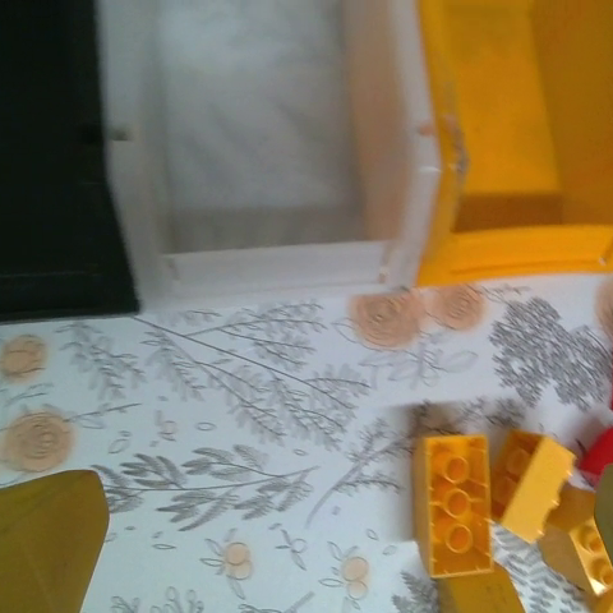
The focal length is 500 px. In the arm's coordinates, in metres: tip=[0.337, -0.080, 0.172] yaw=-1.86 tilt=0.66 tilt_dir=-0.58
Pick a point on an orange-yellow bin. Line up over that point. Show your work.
Orange-yellow bin: pixel (563, 124)
Spot straight below the gripper: (283, 432)
Offset right in the picture ≈ 0.159 m
Offset up in the picture ≈ 0.168 m
Picture right, in the arm's axes = (cos(yaw), sin(yaw)) = (cos(-1.86), sin(-1.86)) = (-0.285, -0.958)
Picture up, in the arm's axes = (-sin(yaw), cos(yaw)) = (0.958, -0.285)
Move = offset right × picture right + offset up × picture up = 0.159 × (-0.285, -0.958) + 0.168 × (0.958, -0.285) = (0.116, -0.200) m
Target = tip + move = (0.337, -0.080) + (0.116, -0.200) = (0.453, -0.280) m
Distance to move = √(0.116² + (-0.200)²) = 0.231 m
Lined up already (within 0.02 m)? 0.231 ≥ 0.02, so no
